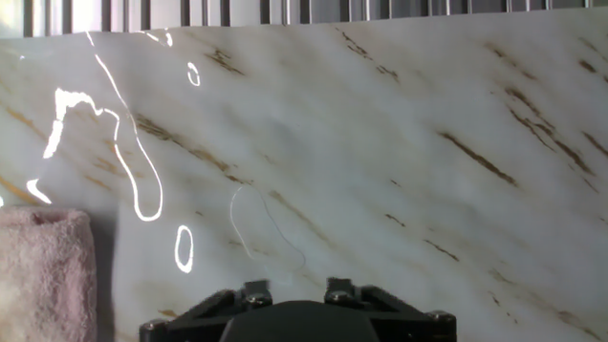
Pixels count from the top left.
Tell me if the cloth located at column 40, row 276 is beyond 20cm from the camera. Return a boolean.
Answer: true
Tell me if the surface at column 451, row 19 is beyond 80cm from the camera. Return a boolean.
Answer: false
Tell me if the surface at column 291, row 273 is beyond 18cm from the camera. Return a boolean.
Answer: true
